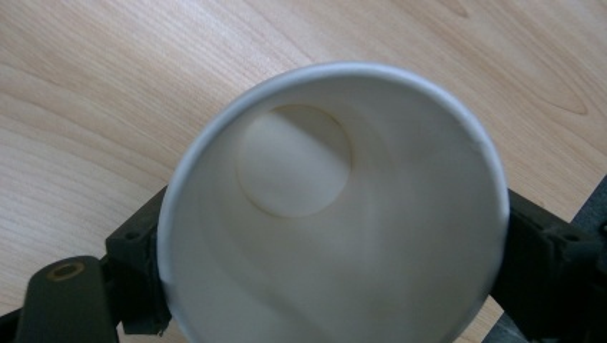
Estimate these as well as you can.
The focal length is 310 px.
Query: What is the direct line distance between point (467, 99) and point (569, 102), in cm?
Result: 6.6 centimeters
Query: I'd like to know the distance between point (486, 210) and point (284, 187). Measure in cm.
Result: 9.5 centimeters
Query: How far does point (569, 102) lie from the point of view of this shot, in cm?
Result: 18.6 centimeters
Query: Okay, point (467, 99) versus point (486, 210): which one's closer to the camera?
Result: Point (486, 210)
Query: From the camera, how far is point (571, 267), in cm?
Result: 6.0 centimeters
